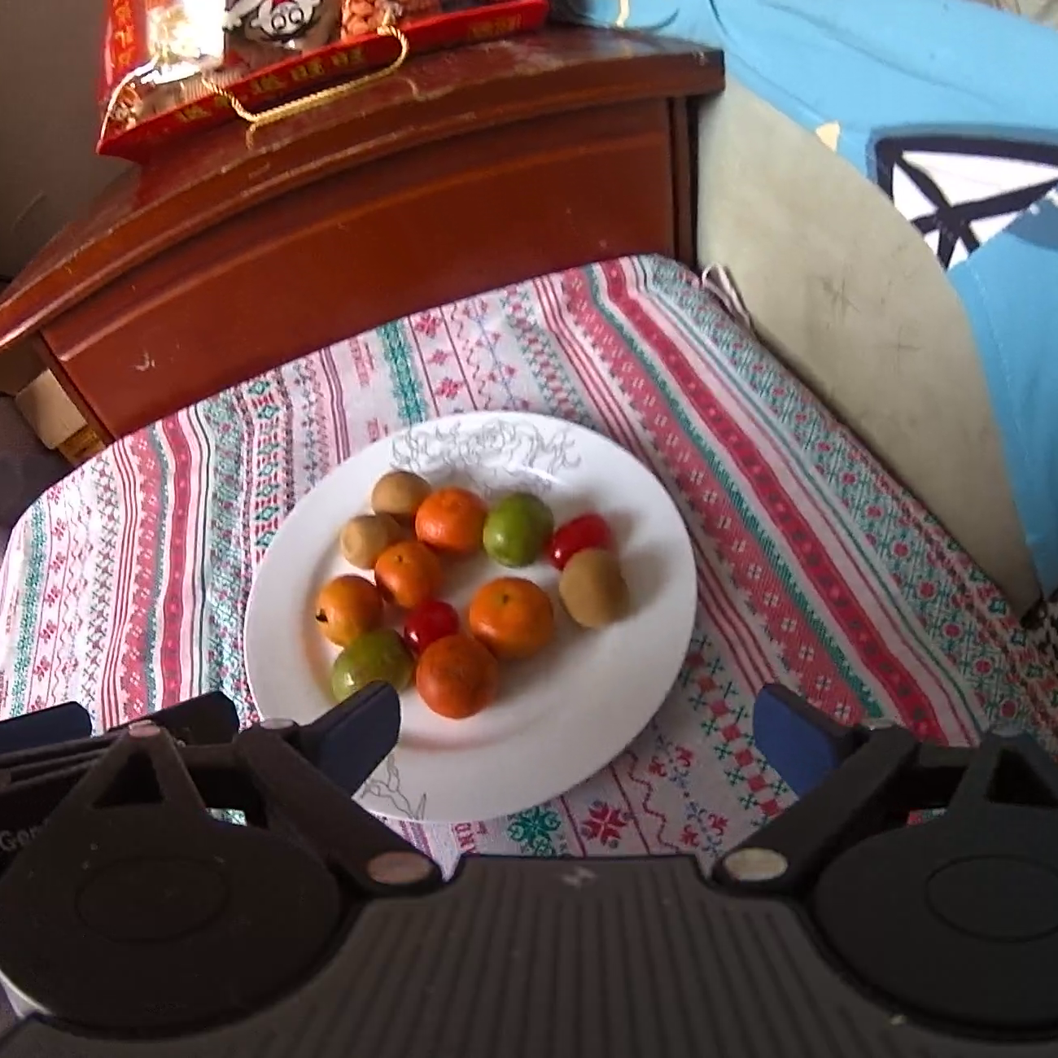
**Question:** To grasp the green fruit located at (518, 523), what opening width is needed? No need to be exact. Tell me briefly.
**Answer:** Probably around 1in.

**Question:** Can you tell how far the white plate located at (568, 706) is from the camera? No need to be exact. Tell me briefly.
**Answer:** Close to 9in.

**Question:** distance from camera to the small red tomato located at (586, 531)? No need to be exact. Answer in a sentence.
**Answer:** I'd say 10in.

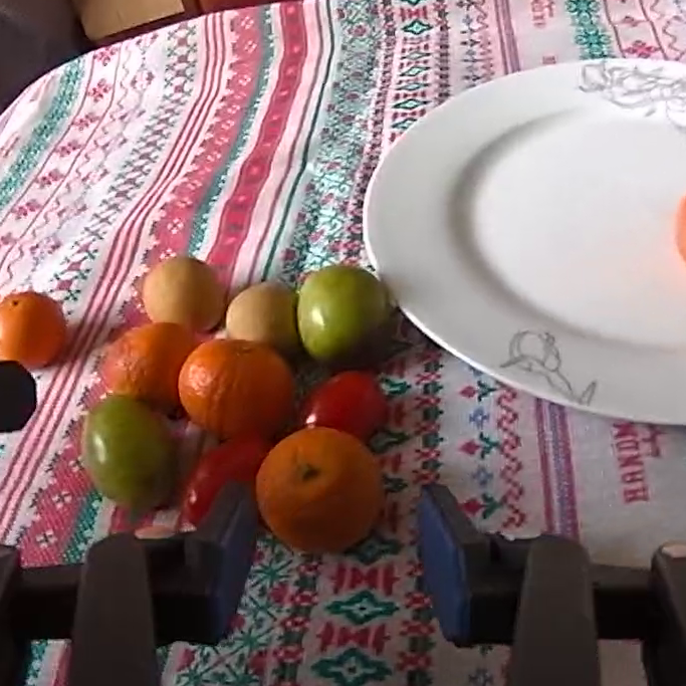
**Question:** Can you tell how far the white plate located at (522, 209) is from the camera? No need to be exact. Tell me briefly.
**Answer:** Close to 11in.

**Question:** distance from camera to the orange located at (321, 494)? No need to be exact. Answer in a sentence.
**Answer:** I'd say 7in.

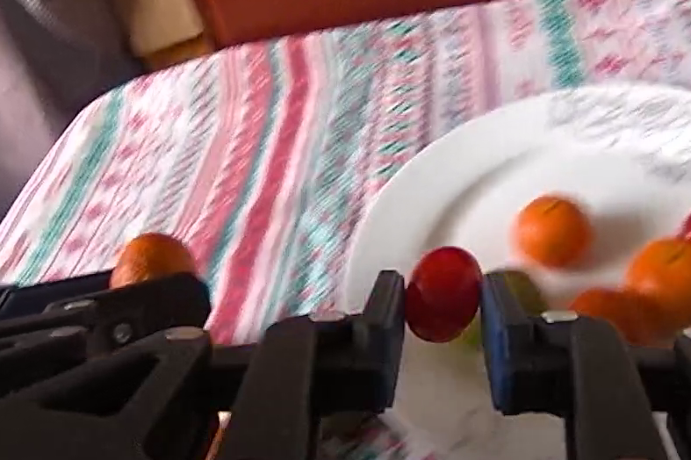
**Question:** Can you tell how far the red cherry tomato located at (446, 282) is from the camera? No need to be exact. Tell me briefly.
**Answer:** Close to 5in.

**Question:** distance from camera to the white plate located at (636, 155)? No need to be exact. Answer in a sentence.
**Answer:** I'd say 11in.

